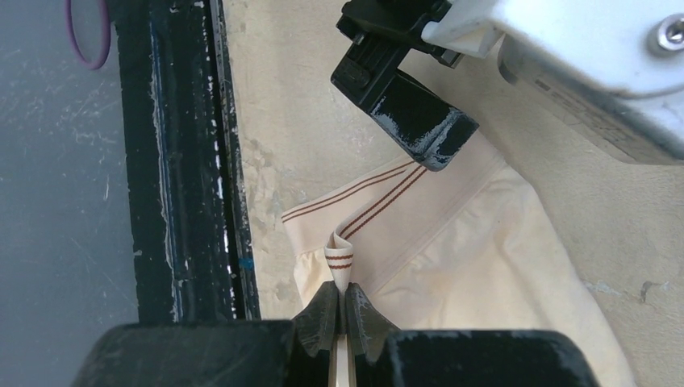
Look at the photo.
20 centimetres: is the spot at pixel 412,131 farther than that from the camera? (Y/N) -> N
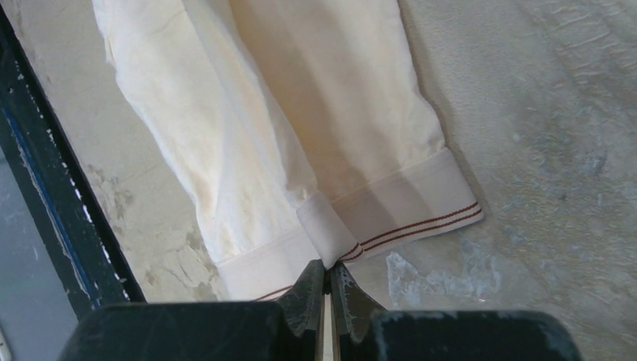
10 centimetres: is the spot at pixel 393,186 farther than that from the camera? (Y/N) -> Y
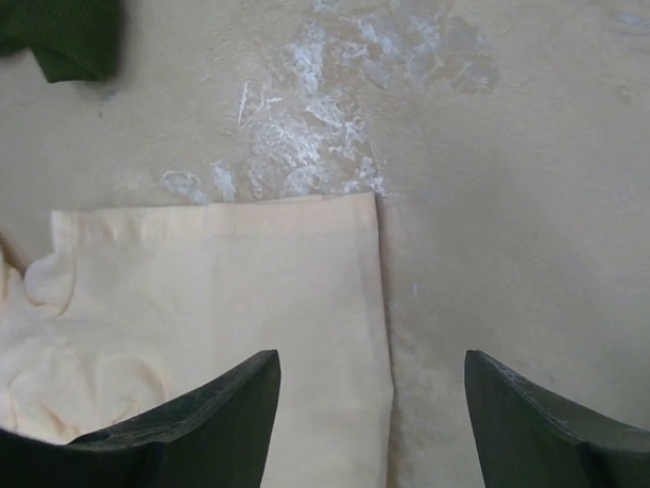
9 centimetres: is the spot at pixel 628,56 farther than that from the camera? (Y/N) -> Y
